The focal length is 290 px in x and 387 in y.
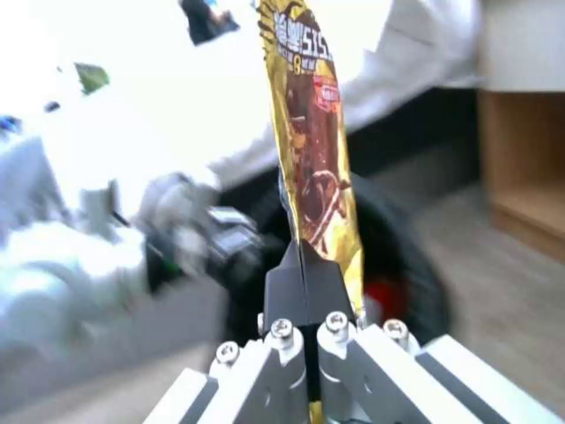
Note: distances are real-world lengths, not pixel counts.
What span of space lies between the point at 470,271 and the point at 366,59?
459 millimetres

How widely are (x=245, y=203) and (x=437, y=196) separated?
568 mm

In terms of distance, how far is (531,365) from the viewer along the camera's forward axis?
48.1 cm

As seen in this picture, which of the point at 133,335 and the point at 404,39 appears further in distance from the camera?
the point at 133,335

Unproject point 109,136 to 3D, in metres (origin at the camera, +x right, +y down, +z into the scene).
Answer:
(-0.382, -0.117, 0.632)

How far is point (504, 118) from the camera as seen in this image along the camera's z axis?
2.084ft

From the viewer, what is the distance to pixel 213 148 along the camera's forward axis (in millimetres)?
631

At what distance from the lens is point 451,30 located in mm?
565

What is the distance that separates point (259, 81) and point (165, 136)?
0.225 metres

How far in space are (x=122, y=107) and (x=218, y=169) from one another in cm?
24.0

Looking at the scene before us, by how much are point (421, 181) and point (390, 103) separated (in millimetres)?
249

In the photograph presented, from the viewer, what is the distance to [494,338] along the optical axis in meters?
0.542

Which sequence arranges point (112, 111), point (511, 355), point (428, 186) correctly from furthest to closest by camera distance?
point (428, 186)
point (112, 111)
point (511, 355)

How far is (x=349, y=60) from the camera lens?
0.623 meters

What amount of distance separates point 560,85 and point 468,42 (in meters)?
0.165

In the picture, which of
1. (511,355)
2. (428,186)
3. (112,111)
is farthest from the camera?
(428,186)

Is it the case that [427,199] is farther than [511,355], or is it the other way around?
[427,199]

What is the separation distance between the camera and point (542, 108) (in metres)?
0.627

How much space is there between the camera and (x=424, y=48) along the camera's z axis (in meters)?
0.575

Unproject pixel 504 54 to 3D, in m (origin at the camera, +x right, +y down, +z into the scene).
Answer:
(0.459, -0.238, 0.592)

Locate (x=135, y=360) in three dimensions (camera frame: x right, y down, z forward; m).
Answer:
(-0.411, 0.318, 0.794)

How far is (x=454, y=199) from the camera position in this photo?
0.966m
